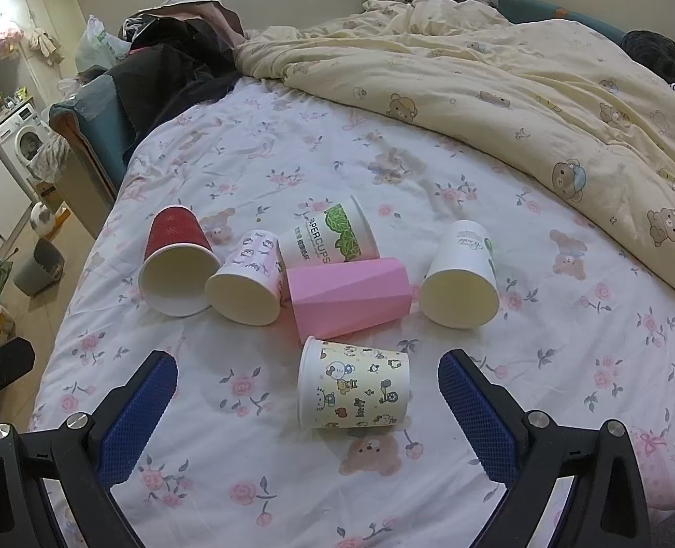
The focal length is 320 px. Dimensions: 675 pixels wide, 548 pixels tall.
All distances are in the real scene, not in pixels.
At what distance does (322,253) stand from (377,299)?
2.58 inches

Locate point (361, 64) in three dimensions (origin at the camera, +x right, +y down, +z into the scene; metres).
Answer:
(0.055, -0.392, 0.508)

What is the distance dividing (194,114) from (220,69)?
0.441m

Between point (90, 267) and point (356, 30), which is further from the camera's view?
point (356, 30)

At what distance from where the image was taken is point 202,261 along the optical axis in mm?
281

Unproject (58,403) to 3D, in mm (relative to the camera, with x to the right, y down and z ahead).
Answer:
(-283, 140, 215)

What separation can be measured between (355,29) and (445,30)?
33.9cm

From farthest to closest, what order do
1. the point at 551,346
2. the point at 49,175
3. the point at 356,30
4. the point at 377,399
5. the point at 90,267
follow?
the point at 356,30
the point at 49,175
the point at 90,267
the point at 551,346
the point at 377,399

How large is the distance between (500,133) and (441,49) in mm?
422

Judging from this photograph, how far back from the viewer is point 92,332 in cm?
28.5

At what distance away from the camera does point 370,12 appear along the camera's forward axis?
36.67 inches

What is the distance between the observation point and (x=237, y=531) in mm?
170

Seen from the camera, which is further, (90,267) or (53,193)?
(53,193)

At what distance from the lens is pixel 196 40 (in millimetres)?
812

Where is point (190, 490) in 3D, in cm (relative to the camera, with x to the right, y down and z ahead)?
(-11.1, 17.6, 19.2)

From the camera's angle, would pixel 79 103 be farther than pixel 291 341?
Yes

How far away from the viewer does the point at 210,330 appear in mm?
294

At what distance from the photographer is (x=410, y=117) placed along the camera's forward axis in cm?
46.2

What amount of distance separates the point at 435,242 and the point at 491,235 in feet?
0.213

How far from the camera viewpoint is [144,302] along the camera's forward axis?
1.059ft

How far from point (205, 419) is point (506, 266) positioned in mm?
319

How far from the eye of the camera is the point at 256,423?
23.5 cm

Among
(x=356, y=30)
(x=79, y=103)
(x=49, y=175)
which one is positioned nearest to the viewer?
(x=79, y=103)
